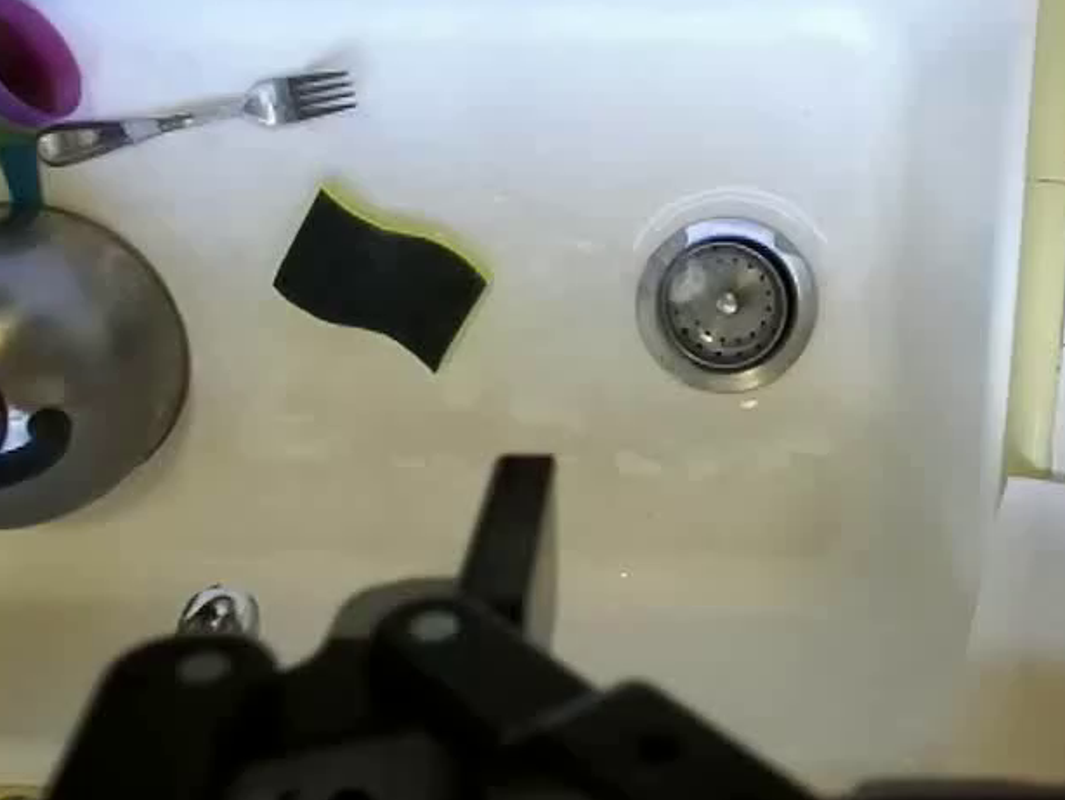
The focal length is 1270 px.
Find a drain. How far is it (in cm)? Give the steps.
Position in the image: (727, 304)
Opposite edges: (639, 305), (814, 305)
Size in pixels = 814 - 639 = 175 px
Real size ≈ 10.9 cm
Distance = focal length * real size / size in pixels = 1270 * 10.9 / 175 = 79.1 cm
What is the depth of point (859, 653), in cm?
78.2
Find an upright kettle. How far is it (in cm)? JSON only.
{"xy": [73, 337], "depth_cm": 71.8}
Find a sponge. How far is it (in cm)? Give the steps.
Position in the image: (382, 273)
Opposite edges: (293, 238), (465, 320)
Size in pixels = sqrt((465 - 293)^2 + (320 - 238)^2) = 191 px
Real size ≈ 11.8 cm
Distance = focal length * real size / size in pixels = 1270 * 11.8 / 191 = 78.5 cm
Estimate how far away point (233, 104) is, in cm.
76.5
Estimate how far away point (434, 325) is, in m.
0.795
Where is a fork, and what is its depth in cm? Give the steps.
Position in the image: (276, 101)
Opposite edges: (38, 152), (352, 85)
Size in pixels = sqrt((352 - 38)^2 + (152 - 85)^2) = 321 px
Real size ≈ 20.0 cm
Distance = focal length * real size / size in pixels = 1270 * 20.0 / 321 = 79.1 cm
